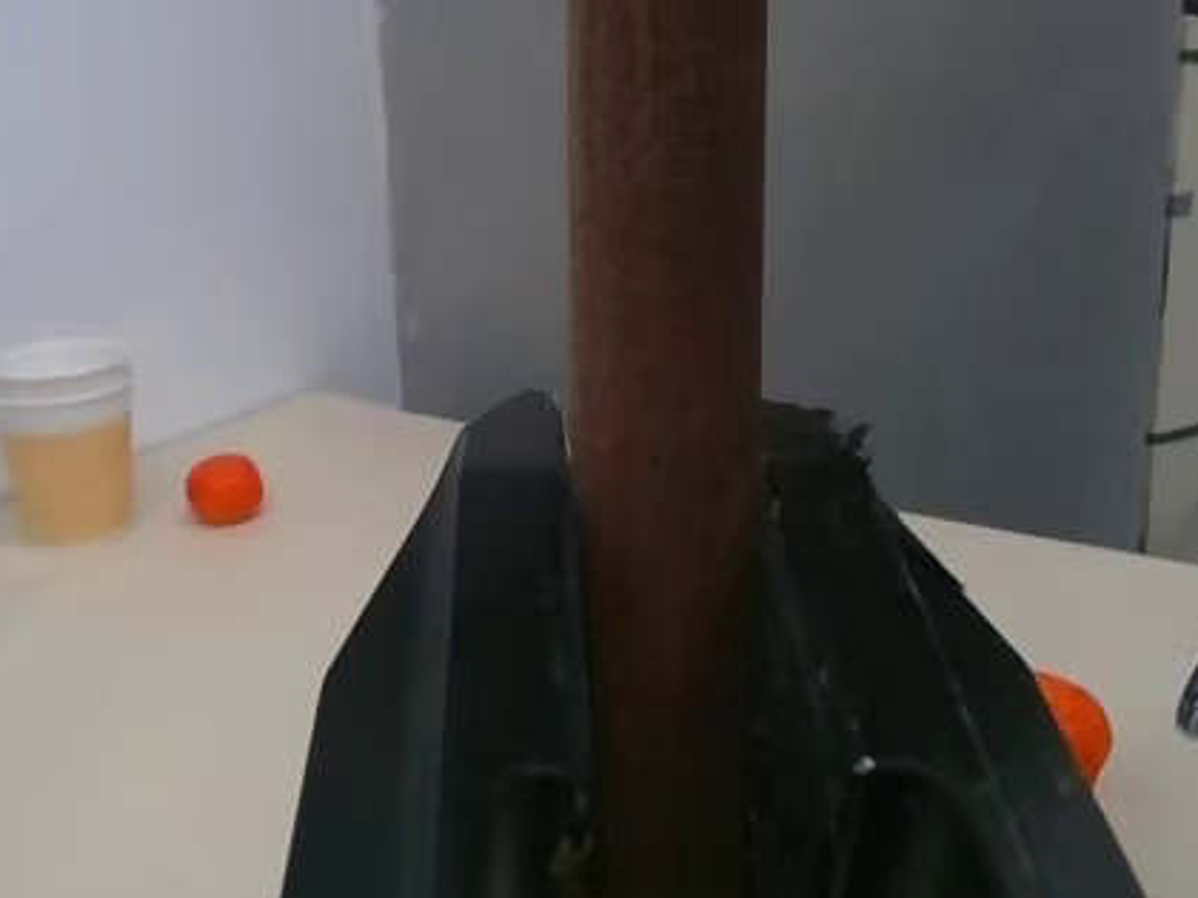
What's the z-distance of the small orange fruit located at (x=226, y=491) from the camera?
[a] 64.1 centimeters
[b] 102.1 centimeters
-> a
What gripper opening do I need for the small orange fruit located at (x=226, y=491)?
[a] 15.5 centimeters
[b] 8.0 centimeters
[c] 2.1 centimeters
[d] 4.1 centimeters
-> d
